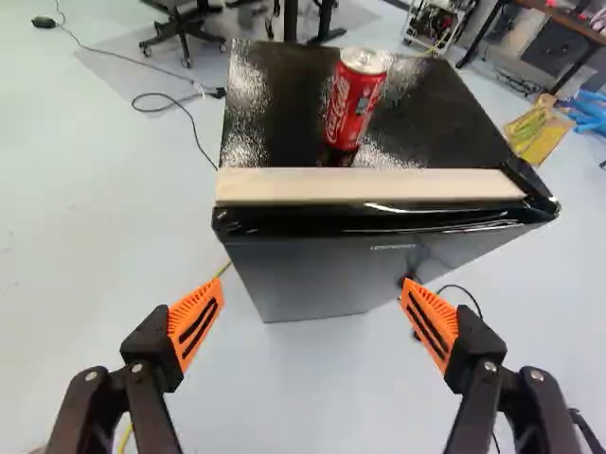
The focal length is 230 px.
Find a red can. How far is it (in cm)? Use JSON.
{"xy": [350, 106], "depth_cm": 27.8}
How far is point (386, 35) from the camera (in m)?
2.363
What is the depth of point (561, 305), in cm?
117.6
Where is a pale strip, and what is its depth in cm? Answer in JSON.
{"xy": [369, 184], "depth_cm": 31.5}
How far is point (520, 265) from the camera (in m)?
1.259
